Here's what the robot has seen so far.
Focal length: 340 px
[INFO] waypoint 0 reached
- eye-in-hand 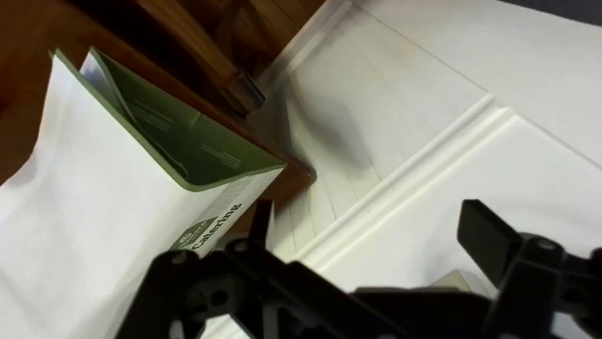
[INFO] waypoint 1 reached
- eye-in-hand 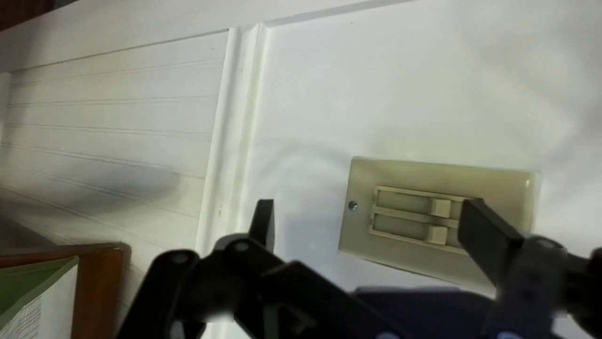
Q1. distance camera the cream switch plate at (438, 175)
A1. 0.22m

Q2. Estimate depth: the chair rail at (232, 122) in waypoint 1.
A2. 0.37m

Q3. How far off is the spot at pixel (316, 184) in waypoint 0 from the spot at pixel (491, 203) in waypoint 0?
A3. 0.31m

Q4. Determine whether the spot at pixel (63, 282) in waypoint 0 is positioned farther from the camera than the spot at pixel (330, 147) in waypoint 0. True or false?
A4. false

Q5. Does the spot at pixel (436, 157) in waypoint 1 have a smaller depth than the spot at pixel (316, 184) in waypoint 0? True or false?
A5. true

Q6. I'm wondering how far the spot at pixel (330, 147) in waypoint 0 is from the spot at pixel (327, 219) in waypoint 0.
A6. 0.16m

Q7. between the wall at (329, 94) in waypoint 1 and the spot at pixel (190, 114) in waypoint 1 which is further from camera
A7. the spot at pixel (190, 114) in waypoint 1

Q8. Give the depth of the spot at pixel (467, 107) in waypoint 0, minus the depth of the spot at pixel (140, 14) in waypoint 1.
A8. -0.07m

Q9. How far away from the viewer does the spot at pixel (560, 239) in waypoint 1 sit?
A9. 0.21m

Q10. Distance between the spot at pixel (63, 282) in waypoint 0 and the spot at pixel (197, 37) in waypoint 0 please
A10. 0.38m

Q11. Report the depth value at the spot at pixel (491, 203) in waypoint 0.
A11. 0.34m

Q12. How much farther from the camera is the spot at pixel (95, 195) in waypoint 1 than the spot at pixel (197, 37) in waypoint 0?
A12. 0.23m

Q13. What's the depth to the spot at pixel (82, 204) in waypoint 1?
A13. 0.53m

